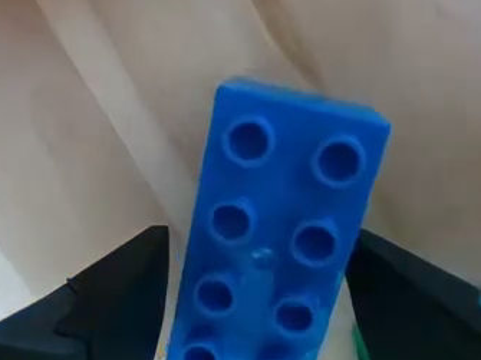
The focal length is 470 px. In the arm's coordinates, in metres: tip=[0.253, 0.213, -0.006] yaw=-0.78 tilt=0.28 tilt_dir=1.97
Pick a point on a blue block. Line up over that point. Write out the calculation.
Blue block: pixel (279, 238)
Where the gripper would land: (261, 249)
Offset right in the image: about 0.007 m
Offset up in the image: about 0.011 m
Image right, in the arm's axes = (cos(yaw), sin(yaw)) = (cos(-0.78), sin(-0.78)) = (0.711, -0.703)
Image up, in the arm's axes = (-sin(yaw), cos(yaw)) = (0.703, 0.711)
Move = offset right * image right + offset up * image up = 0.007 * (0.711, -0.703) + 0.011 * (0.703, 0.711) = (0.013, 0.003) m
Goal = tip + move = (0.253, 0.213) + (0.013, 0.003) = (0.266, 0.216) m
Length of the move = sqrt(0.013^2 + 0.003^2) = 0.013 m
Lined up before the move (within 0.02 m)? 0.013 < 0.02, so yes
